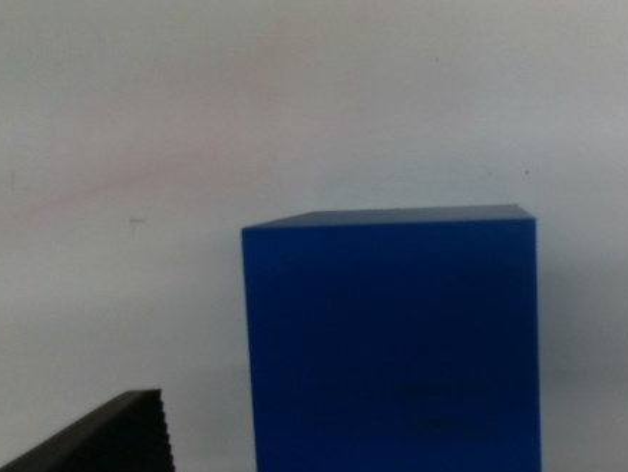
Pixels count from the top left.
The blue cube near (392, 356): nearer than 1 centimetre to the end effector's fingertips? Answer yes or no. no
